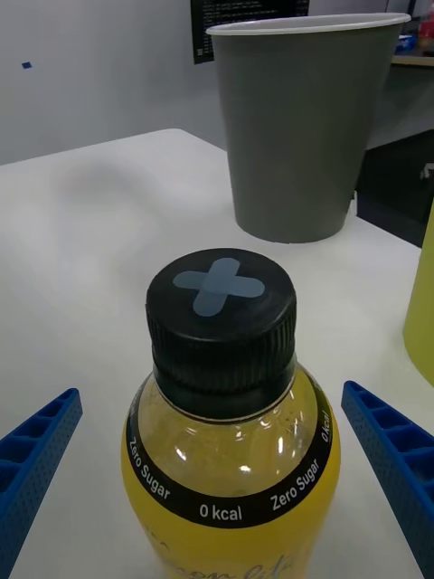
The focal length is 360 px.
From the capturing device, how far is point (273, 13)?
1.454m

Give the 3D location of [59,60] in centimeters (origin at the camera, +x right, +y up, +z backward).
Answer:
(-63.2, 95.5, -144.0)

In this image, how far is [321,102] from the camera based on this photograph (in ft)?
1.124

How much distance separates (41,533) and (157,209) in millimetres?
453

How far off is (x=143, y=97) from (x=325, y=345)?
1740mm

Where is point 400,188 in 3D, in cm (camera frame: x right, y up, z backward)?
(120.5, 66.8, -226.1)

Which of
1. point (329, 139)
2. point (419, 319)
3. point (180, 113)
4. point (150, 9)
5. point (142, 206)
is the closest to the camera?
point (419, 319)

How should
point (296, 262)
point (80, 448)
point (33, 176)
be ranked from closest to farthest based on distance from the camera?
point (80, 448) < point (296, 262) < point (33, 176)

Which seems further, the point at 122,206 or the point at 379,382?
the point at 122,206

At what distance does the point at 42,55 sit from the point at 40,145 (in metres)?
0.347

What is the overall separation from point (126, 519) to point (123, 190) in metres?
0.543

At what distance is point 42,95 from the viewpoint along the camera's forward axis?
4.843 feet

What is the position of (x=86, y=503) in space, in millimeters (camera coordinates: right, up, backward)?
(-84, -139, -232)

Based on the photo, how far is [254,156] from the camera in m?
0.407

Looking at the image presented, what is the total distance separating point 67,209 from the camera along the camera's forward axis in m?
0.593

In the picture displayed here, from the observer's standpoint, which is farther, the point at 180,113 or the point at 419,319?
the point at 180,113

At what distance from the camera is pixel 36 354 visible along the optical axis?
0.339m

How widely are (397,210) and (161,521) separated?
7.490 ft

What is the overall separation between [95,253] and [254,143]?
0.248 meters

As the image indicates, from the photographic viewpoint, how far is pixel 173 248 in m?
0.477

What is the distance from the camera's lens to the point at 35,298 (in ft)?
1.335

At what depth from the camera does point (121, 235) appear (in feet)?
1.679

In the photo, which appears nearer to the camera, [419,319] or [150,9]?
[419,319]
